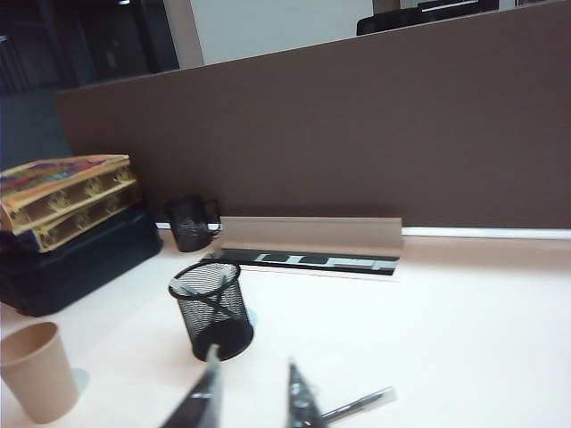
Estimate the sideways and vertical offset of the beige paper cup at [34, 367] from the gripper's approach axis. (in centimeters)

left by 26.5 centimeters, then down by 28.0 centimeters

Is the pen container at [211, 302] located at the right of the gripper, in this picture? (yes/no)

no

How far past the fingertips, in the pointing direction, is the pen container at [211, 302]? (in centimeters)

28.9 centimeters

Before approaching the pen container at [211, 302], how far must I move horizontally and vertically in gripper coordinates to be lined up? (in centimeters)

left by 9.1 centimeters, then down by 25.9 centimeters

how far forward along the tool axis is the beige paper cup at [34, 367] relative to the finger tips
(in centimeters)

21.1 centimeters

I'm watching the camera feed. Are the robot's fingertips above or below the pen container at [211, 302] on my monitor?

below

